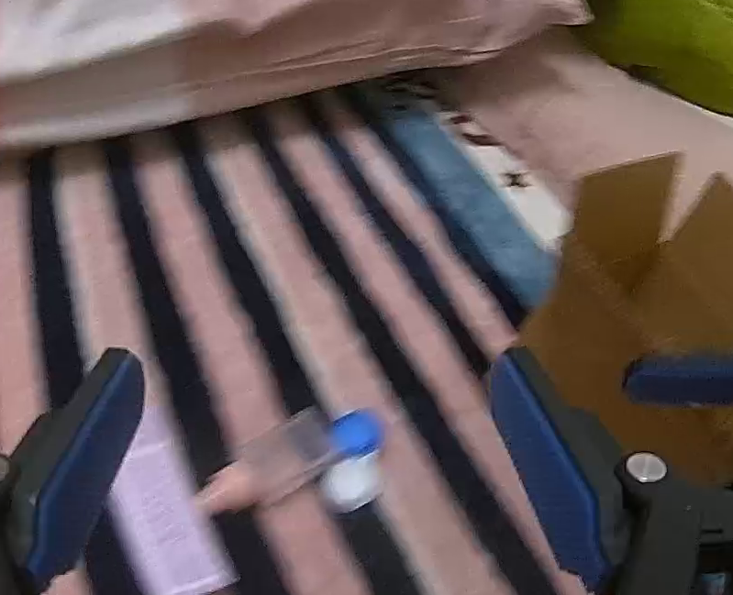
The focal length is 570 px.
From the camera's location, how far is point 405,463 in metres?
0.335

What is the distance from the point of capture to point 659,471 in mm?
82

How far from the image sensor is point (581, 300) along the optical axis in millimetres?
287

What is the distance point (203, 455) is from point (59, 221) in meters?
0.210

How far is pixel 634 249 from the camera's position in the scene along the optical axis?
0.364m

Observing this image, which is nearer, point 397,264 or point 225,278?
point 225,278

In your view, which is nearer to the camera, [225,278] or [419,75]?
[225,278]

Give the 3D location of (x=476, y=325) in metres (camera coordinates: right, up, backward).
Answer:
(0.085, -0.022, -0.429)

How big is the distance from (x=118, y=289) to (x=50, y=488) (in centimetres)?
30.5

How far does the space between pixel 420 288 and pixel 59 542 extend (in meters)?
0.377

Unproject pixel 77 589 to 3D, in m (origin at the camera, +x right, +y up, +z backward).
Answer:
(-0.136, -0.152, -0.227)

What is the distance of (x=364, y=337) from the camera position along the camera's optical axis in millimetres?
389

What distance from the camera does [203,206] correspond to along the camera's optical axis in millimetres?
428

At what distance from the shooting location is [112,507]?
26.2 cm

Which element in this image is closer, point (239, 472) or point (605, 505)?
point (605, 505)

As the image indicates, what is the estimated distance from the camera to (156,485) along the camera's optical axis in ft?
0.833

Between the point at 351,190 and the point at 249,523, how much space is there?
0.305 meters
